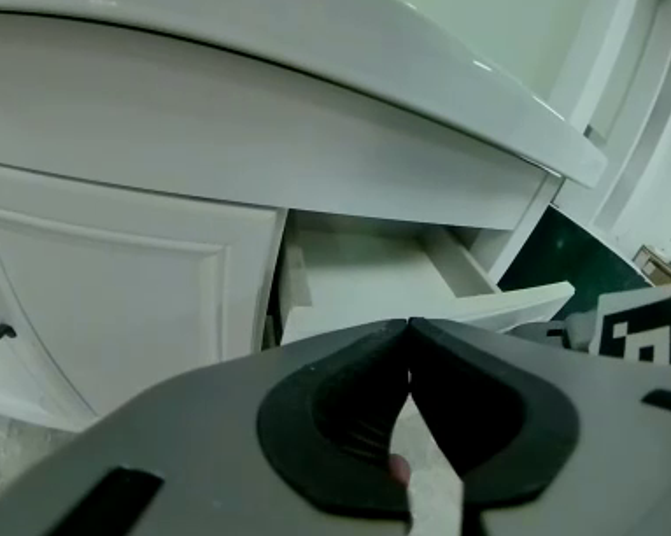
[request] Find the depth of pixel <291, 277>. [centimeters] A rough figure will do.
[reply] Depth: 24 cm.
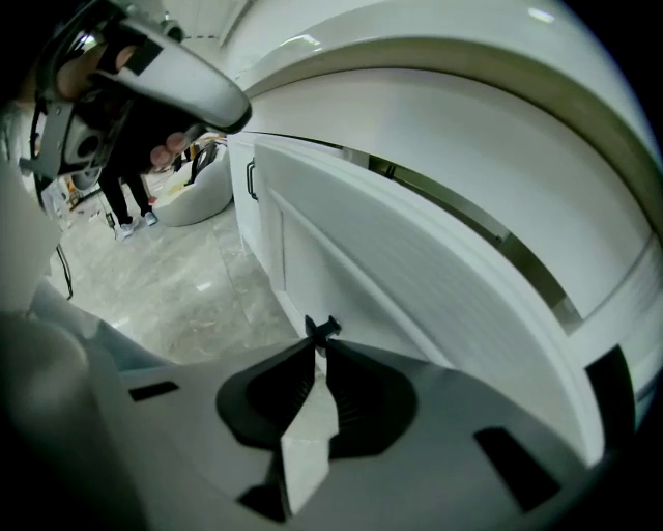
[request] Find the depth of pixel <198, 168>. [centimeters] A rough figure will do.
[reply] Depth: 91 cm.
